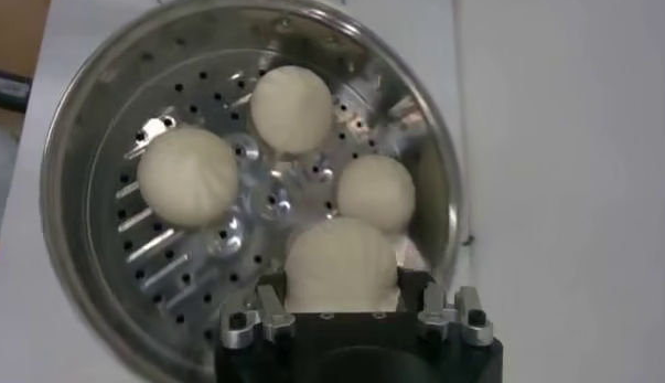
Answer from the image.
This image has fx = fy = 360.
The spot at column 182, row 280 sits 27.8 cm from the camera.
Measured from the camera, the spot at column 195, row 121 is 31.2 cm away.
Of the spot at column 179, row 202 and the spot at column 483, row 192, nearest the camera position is the spot at column 179, row 202.
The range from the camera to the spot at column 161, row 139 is 25.2 cm.
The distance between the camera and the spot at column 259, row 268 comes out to 30.0 cm.
